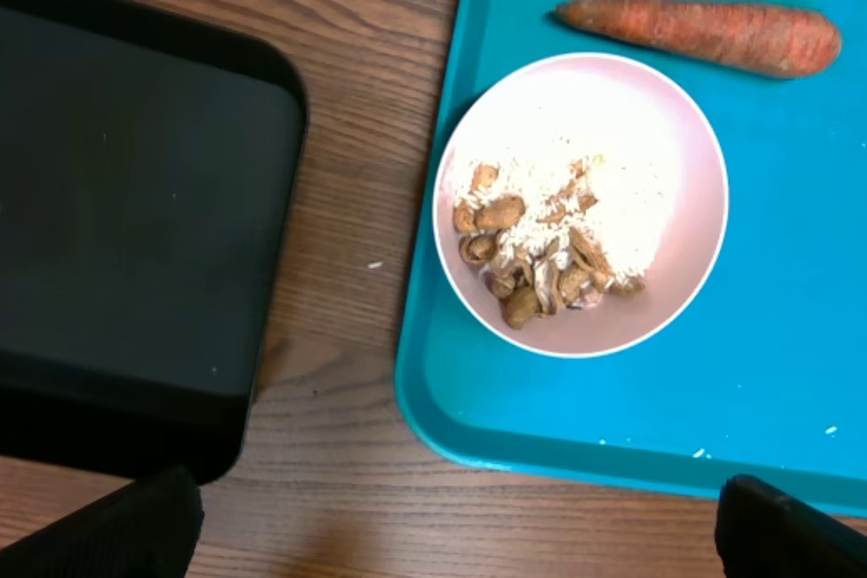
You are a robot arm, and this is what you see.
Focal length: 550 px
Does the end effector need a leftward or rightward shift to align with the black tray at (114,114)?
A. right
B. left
B
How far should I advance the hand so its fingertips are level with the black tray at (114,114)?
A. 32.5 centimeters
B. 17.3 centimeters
B
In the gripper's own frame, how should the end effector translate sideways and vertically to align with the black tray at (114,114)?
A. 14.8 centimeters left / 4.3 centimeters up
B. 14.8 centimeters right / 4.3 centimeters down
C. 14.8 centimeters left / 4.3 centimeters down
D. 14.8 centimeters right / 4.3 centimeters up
A
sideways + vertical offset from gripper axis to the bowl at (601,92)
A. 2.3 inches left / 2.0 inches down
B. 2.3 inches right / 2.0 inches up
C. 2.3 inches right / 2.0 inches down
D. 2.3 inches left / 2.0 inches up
B
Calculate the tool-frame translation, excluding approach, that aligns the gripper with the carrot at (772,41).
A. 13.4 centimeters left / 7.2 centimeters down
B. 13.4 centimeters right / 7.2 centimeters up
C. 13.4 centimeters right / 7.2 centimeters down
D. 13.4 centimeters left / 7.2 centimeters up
B
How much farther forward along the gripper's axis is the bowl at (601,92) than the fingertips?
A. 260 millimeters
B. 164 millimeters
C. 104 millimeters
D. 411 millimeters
B
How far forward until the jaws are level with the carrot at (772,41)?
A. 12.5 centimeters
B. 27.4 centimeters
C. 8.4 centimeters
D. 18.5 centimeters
D
